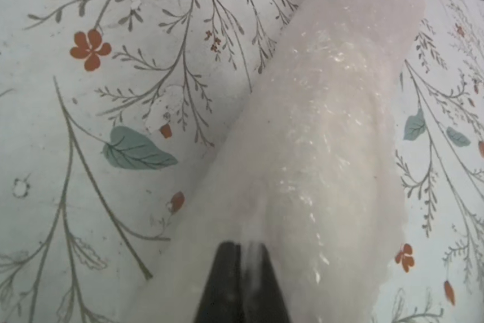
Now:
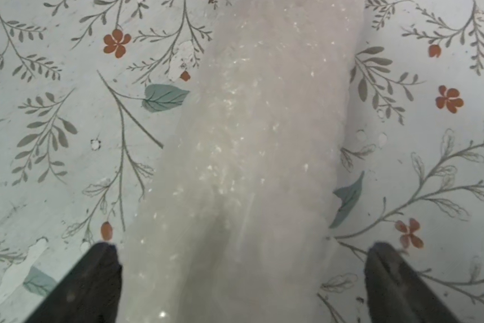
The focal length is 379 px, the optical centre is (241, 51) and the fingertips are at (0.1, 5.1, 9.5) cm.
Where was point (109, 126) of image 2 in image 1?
[49, 167]
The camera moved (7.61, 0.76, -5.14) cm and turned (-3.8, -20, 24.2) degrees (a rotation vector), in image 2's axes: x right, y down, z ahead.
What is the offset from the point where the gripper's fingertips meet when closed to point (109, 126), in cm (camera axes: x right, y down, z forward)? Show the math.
Same point in image 1: (49, 167)
Lens distortion: small
Corrected for the turn = (49, 167) rotated by (3.8, 20, -24.2) degrees = (245, 168)
Parallax in x = 245 − 109 = 136 px
Pixels from centre = 245 − 241 = 4 px
Depth = (focal length × move right − pixels from centre × move ahead) ÷ parallax = (379 × 7.61 − 4 × (-5.14)) ÷ 136 = (2884.19 − (-20.56)) ÷ 136 = 2904.75 ÷ 136 = 21.4 cm
Right of the camera ≈ -7.4 cm
Down from the camera ≈ 4.0 cm
Offset = (right, down, depth) − fingertips = (-7.4, 4.0, 21.4) − (0.1, 5.1, 9.5) = (-7.5, -1.1, 11.9) cm
Between the fingers? no
